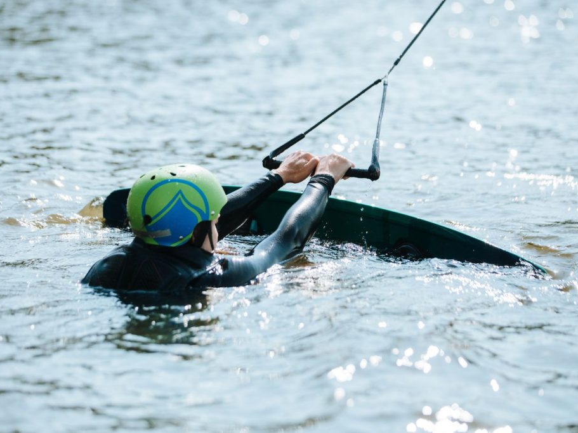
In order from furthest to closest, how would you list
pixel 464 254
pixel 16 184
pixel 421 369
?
pixel 16 184, pixel 464 254, pixel 421 369

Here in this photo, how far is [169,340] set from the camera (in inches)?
380

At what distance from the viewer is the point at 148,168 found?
21340 mm

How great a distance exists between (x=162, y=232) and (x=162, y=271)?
25 centimetres

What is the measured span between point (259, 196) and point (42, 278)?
2178 millimetres

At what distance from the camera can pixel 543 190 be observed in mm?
19450

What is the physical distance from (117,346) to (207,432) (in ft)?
6.16

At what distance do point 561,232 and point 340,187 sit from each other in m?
4.82

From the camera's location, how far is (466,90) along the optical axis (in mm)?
31338

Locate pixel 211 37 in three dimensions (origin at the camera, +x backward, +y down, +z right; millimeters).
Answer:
(-43483, -4625, -2001)

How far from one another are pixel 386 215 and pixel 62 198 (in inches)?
190

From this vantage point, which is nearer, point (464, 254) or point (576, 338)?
point (576, 338)

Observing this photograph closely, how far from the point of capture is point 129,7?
52.7 m

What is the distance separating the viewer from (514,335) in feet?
33.1

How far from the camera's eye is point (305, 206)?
12796 millimetres

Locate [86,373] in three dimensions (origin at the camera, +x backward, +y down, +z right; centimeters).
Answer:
(-884, 83, -106)

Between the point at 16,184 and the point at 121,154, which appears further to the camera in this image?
the point at 121,154

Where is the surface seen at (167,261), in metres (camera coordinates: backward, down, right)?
(-10.70, 0.29, -0.77)

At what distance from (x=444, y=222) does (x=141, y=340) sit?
25.5ft

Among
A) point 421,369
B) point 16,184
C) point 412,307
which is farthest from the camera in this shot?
point 16,184

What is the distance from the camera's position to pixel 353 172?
13.5 m

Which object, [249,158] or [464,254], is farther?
[249,158]

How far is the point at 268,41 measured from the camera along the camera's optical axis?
140ft
